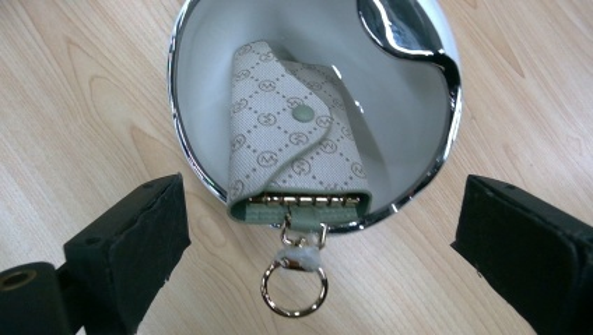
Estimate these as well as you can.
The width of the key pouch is 5.9 centimeters.
